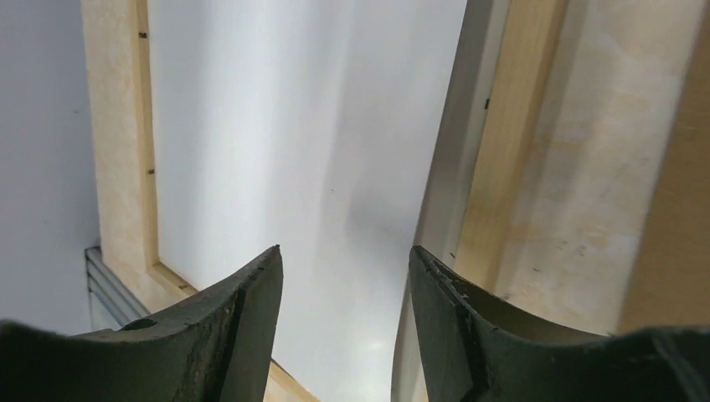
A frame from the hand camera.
Of the two, the spot at pixel (129, 199) and the spot at pixel (608, 297), which one is farther back?
(A) the spot at pixel (129, 199)
(B) the spot at pixel (608, 297)
A

Give the depth of the spot at pixel (626, 110) relative to the camera.
(A) 14in
(B) 8in
(C) 5in
C

checking depth order, the spot at pixel (557, 291) or the spot at pixel (225, 249) nearer the camera?
(A) the spot at pixel (225, 249)
(B) the spot at pixel (557, 291)
B

